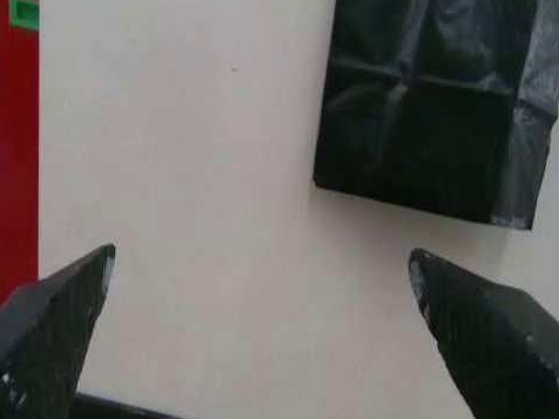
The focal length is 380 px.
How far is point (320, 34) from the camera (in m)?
0.509
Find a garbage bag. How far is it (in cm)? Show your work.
Position in the image: (445, 72)
Edge pixels: (329, 65), (558, 102)
Span in the image = √((558 - 329)² + (102 - 65)²) = 232 px
Actual span ≈ 27.7 cm
Depth = focal length · actual span / span in the image = 380 · 27.7 / 232 = 45.4 cm
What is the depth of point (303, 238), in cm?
57.8
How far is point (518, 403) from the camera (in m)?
0.082
